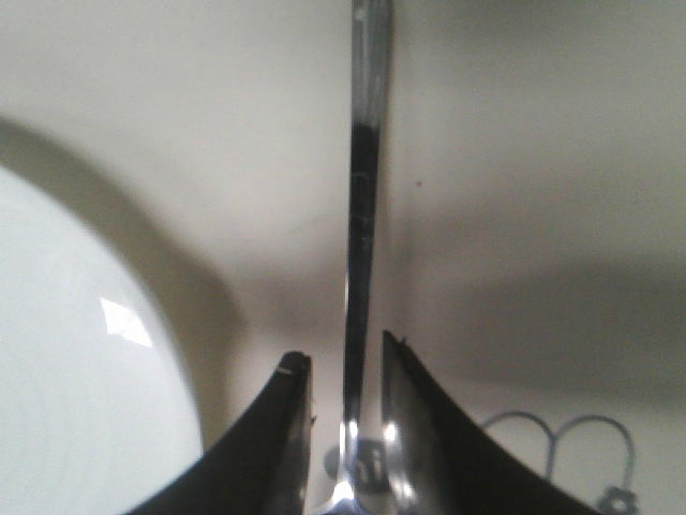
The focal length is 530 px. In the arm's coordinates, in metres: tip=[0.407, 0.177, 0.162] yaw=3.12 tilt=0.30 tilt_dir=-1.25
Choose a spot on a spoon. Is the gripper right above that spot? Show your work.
Spoon: pixel (368, 54)
Where the gripper would land: (364, 346)
Gap right in the picture ≈ 0.003 m
Gap up in the picture ≈ 0.079 m
Picture right, in the arm's axes = (cos(yaw), sin(yaw)) = (cos(3.12), sin(3.12)) = (-1.000, 0.022)
Picture up, in the arm's axes = (-sin(yaw), cos(yaw)) = (-0.022, -1.000)
Move = gap right × picture right + gap up × picture up = 0.003 × (-1.000, 0.022) + 0.079 × (-0.022, -1.000) = (-0.005, -0.079) m
Goal = tip + move = (0.407, 0.177) + (-0.005, -0.079) = (0.402, 0.098) m
Distance to move = √((-0.005)² + (-0.079)²) = 0.079 m
Lined up (within 0.02 m)? 0.079 ≥ 0.02, so no
